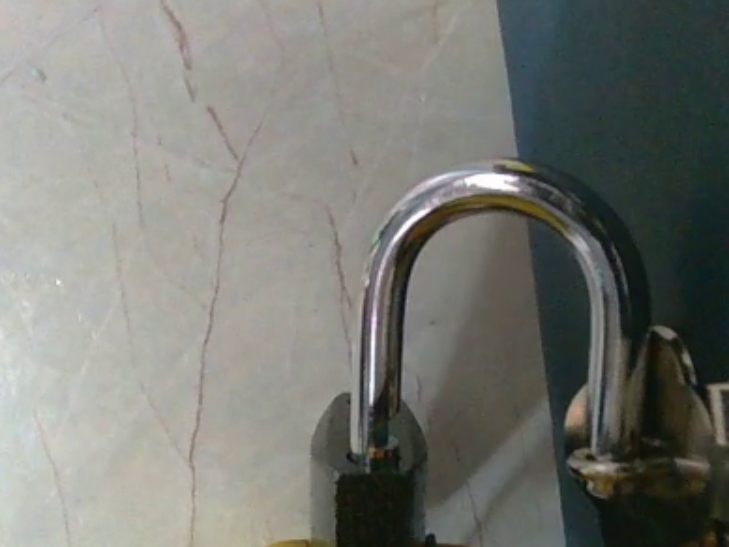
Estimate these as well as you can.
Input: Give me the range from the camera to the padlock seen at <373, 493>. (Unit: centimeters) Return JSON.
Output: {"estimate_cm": 7.0}
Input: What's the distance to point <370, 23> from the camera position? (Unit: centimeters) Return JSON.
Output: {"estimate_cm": 11.7}
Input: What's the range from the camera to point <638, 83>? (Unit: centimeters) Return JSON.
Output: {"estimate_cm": 7.4}
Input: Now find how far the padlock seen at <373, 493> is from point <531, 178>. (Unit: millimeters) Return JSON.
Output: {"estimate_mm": 34}
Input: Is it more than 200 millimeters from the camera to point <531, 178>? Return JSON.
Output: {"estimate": false}
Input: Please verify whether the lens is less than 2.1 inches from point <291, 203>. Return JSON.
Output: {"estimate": false}
